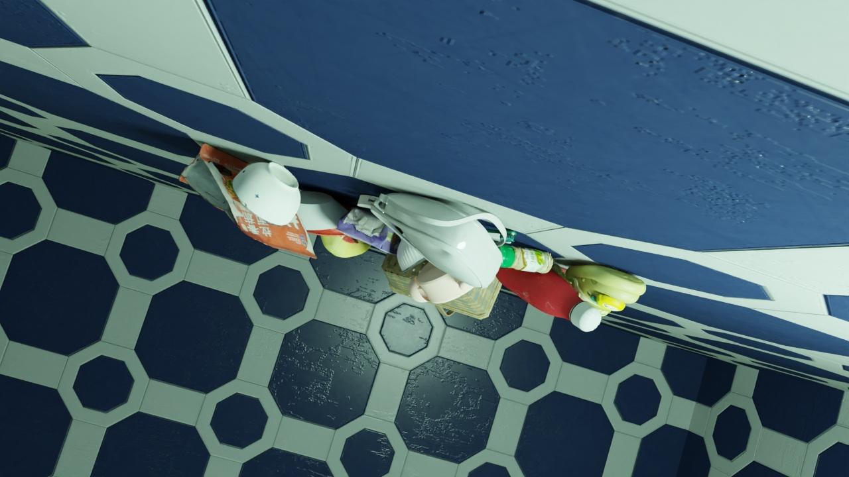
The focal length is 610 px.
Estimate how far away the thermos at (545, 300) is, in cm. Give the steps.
Edges: (501, 268), (594, 329)
Real size across the view ~ 19.7 cm
Apparent size = sqrt((594 - 501)**2 + (329 - 268)**2) = 111 px
Depth = focal length * real size / apparent size = 610 * 19.7 / 111 = 108.3 cm
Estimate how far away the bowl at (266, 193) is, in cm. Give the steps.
Edges: (235, 193), (300, 193)
Real size across the view ~ 10.7 cm
Apparent size = 300 - 235 = 65 px
Depth = focal length * real size / apparent size = 610 * 10.7 / 65 = 100.4 cm
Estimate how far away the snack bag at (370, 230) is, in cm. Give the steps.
Edges: (340, 218), (397, 243)
Real size across the view ~ 11.8 cm
Apparent size = sqrt((397 - 340)**2 + (243 - 218)**2) = 62 px
Depth = focal length * real size / apparent size = 610 * 11.8 / 62 = 116.1 cm
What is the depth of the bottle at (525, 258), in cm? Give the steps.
Edges: (502, 255), (553, 264)
Real size across the view ~ 8.9 cm
Apparent size = sqrt((553 - 502)**2 + (264 - 255)**2) = 52 px
Depth = focal length * real size / apparent size = 610 * 8.9 / 52 = 104.4 cm
